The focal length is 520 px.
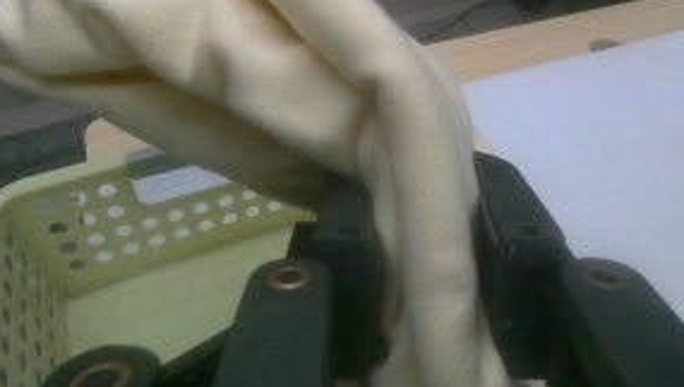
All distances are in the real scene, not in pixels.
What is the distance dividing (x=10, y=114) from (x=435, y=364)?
1.704 m

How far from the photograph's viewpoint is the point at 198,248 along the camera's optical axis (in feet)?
1.115

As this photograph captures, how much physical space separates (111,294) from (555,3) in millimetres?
1669

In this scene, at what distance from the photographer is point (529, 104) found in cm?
46.0

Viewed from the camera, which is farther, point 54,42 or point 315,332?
point 54,42

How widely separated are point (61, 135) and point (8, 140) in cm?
12.9

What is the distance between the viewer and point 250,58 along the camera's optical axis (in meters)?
0.087

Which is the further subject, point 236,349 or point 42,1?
point 42,1

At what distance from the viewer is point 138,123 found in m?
0.103

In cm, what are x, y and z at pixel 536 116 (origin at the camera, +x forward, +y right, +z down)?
(44.8, 17.2, -6.8)

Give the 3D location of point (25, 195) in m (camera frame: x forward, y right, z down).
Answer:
(0.271, -0.160, 0.001)

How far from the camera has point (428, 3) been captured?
1793mm

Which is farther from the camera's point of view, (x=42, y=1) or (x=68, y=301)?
(x=68, y=301)

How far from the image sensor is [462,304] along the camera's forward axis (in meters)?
0.079

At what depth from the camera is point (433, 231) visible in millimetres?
79

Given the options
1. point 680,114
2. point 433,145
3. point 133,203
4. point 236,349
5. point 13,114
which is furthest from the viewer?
point 13,114

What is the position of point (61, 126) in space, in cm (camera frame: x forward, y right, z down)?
(145.3, -76.8, -18.6)

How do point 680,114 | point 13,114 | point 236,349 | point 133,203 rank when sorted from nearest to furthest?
1. point 236,349
2. point 133,203
3. point 680,114
4. point 13,114

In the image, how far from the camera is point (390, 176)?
8.6 cm

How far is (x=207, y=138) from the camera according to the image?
0.106 meters

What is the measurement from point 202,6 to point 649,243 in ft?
1.197

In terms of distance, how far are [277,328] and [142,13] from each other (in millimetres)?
56
